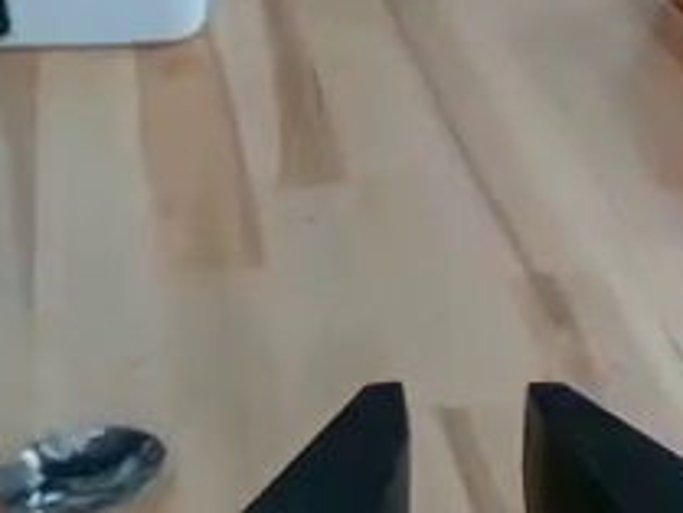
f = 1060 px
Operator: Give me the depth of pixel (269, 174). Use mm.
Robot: 458 mm
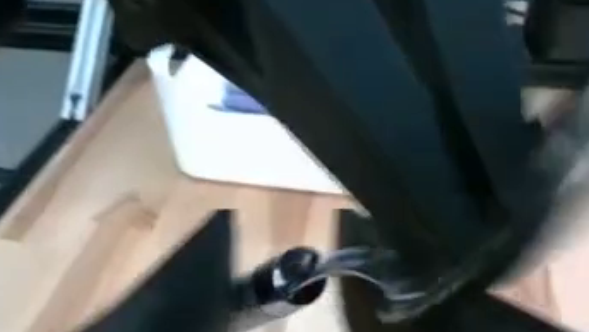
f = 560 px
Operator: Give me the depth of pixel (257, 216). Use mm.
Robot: 341 mm
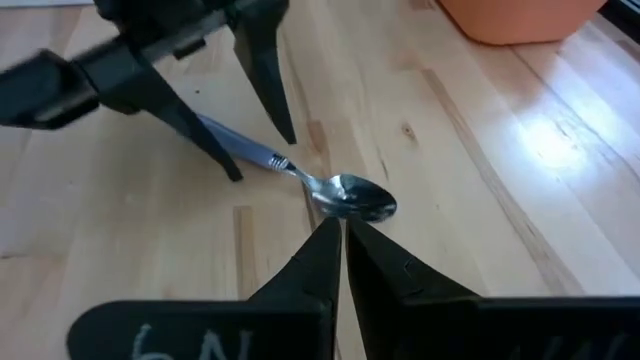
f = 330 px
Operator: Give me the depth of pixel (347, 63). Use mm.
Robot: 281 mm
